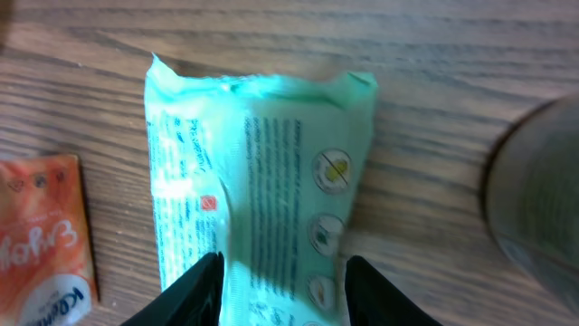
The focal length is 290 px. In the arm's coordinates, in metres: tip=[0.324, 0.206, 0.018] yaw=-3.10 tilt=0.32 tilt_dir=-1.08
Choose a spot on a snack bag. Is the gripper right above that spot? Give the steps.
Snack bag: pixel (260, 137)
Spot straight below the gripper: (288, 261)
Error right in the image: about -0.009 m
Error up in the image: about 0.042 m
Image right, in the arm's axes = (cos(yaw), sin(yaw)) = (cos(-3.10), sin(-3.10)) = (-0.999, -0.042)
Image up, in the arm's axes = (-sin(yaw), cos(yaw)) = (0.042, -0.999)
Move = error right * image right + error up * image up = -0.009 * (-0.999, -0.042) + 0.042 * (0.042, -0.999) = (0.011, -0.042) m
New position = tip + move = (0.324, 0.206) + (0.011, -0.042) = (0.335, 0.164) m
Length of the move = sqrt(0.011^2 + (-0.042)^2) = 0.043 m
Lined up (within 0.02 m)? 0.043 >= 0.02, so no
